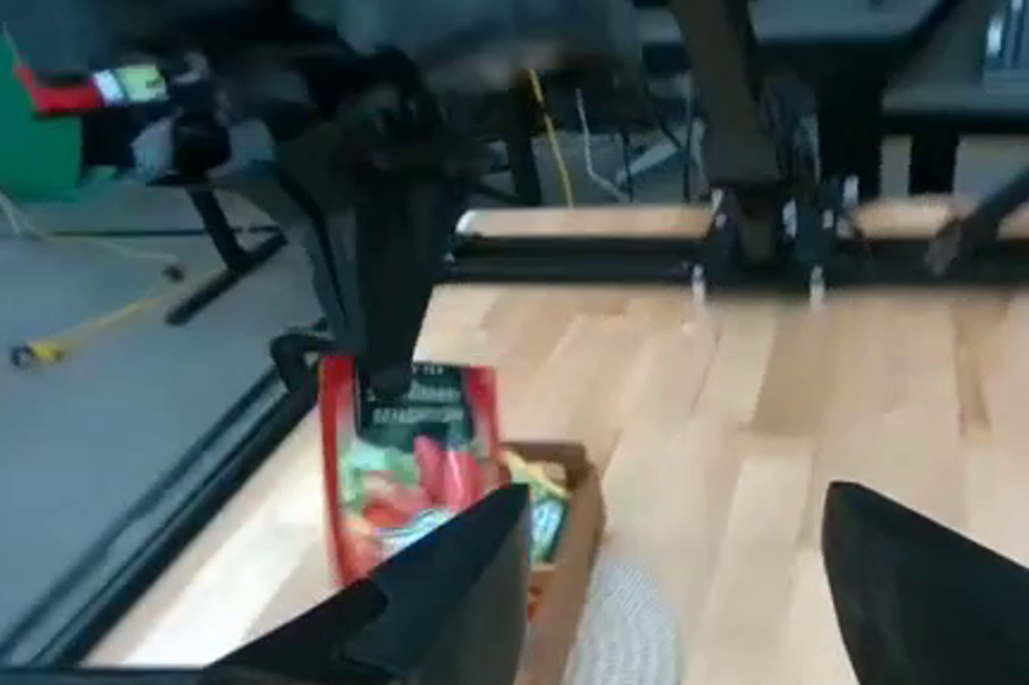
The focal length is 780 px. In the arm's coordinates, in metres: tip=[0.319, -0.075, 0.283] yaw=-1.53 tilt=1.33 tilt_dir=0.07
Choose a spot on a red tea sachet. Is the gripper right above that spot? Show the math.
Red tea sachet: pixel (407, 471)
Where the gripper would land: below the picture
Error right in the picture ≈ -0.073 m
Error up in the picture ≈ 0.096 m
Picture right, in the arm's axes = (cos(yaw), sin(yaw)) = (cos(-1.53), sin(-1.53)) = (0.041, -0.999)
Picture up, in the arm's axes = (-sin(yaw), cos(yaw)) = (0.999, 0.041)
Move = error right × picture right + error up × picture up = -0.073 × (0.041, -0.999) + 0.096 × (0.999, 0.041) = (0.093, 0.077) m
Target = tip + move = (0.319, -0.075) + (0.093, 0.077) = (0.412, 0.002) m
Length of the move = √(0.093² + 0.077²) = 0.121 m
Lined up (within 0.02 m)? 0.121 ≥ 0.02, so no
